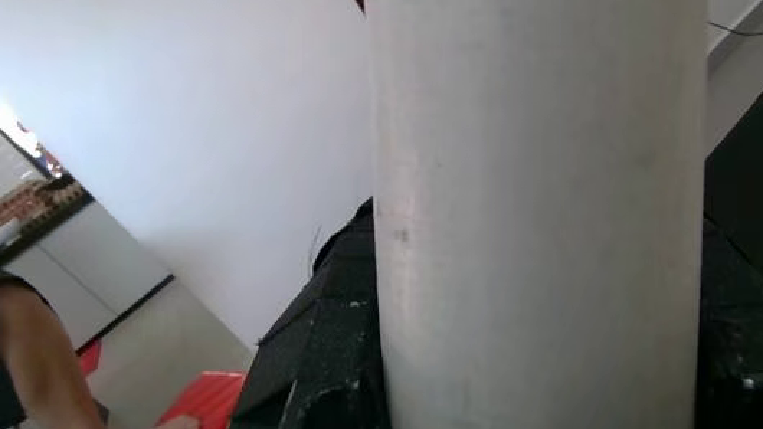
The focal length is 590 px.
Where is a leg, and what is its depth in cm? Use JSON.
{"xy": [540, 163], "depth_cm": 5.3}
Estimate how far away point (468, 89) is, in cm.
5.4
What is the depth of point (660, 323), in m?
0.057
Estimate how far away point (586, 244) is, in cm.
5.4
